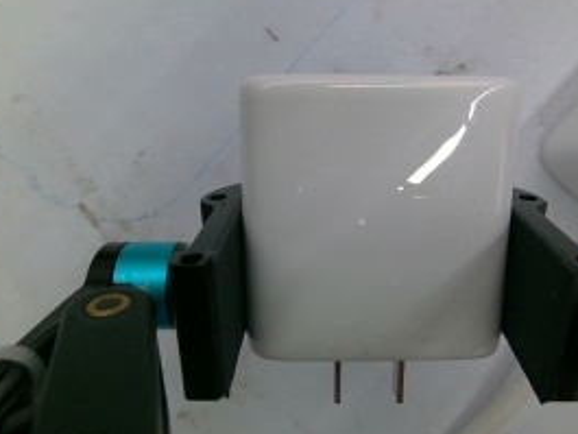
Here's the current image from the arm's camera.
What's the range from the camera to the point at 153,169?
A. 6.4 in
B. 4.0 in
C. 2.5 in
A. 6.4 in
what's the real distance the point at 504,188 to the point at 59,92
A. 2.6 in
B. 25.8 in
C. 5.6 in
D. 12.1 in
C. 5.6 in
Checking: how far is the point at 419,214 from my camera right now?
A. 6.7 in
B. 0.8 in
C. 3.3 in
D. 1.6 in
C. 3.3 in
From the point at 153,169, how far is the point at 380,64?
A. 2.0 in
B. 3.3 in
B. 3.3 in
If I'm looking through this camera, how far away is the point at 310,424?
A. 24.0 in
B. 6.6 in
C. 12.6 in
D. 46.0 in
B. 6.6 in
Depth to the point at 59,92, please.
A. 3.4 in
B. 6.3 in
B. 6.3 in
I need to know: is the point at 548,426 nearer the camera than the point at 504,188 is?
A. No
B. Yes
A. No
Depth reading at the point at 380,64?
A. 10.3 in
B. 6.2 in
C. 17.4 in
B. 6.2 in
